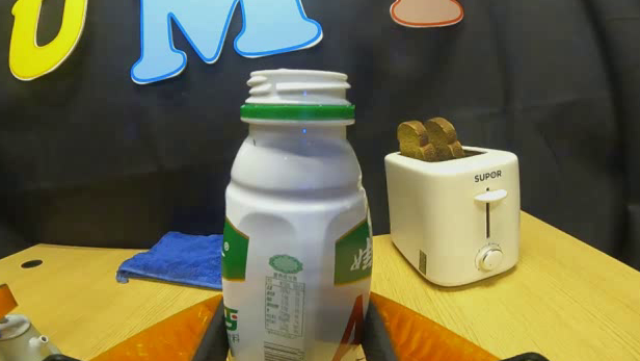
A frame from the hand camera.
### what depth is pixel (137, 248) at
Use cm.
60.5 cm or so.

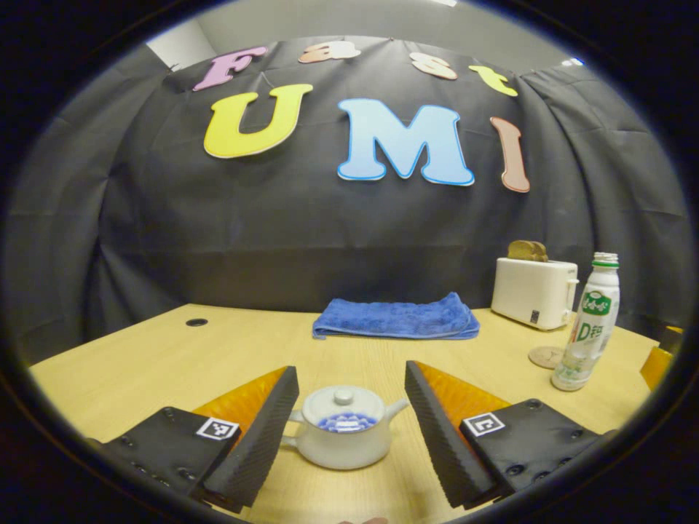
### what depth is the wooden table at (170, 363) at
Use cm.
26.6 cm or so.

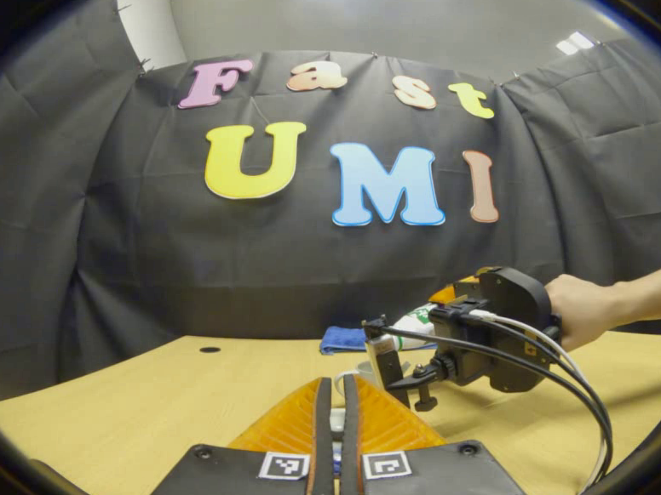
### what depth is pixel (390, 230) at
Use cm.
81.6 cm or so.

